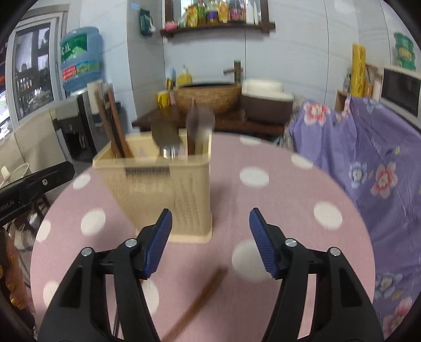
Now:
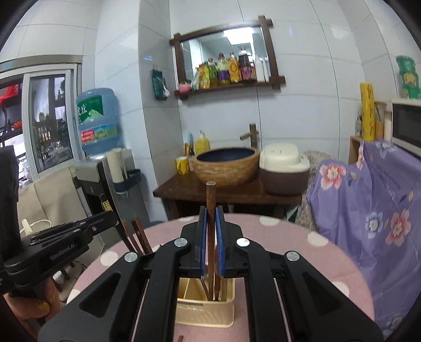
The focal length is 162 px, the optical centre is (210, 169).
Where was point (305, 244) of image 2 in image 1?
[290, 164]
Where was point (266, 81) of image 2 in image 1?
[255, 24]
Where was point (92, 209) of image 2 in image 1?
[70, 149]
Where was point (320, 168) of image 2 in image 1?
[304, 105]
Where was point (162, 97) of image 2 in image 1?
[147, 33]
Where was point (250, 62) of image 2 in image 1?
[241, 5]
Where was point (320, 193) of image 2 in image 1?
[303, 128]
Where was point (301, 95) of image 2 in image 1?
[290, 43]
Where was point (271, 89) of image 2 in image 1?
[260, 32]
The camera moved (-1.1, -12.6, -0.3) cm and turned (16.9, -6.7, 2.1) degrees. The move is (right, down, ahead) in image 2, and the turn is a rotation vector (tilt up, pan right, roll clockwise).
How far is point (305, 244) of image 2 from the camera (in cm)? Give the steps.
In image 1: (290, 164)
Lens distortion: too large to triangulate
Depth by eye: about 37.7 cm
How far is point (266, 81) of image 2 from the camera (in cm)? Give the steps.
In image 1: (255, 24)
Lens distortion: too large to triangulate
Depth by eye: about 85.6 cm
